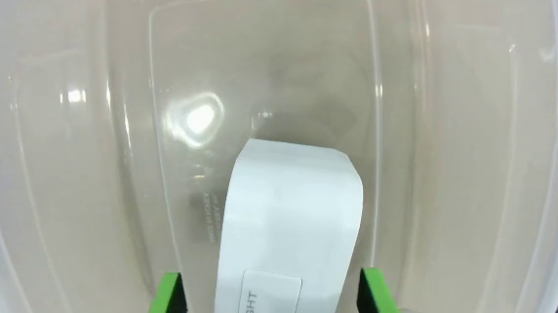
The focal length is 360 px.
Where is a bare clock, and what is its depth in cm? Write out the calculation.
Location: (291, 233)
Opposite edges: (219, 266), (344, 283)
Size in the image = sqrt((344 - 219)**2 + (283 - 266)**2) = 126 px
True size ~ 4.5 cm
Depth = focal length * true size / size in the image = 360 * 4.5 / 126 = 12.9 cm
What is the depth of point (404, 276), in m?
0.20
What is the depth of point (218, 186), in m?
0.19
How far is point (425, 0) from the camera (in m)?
0.15
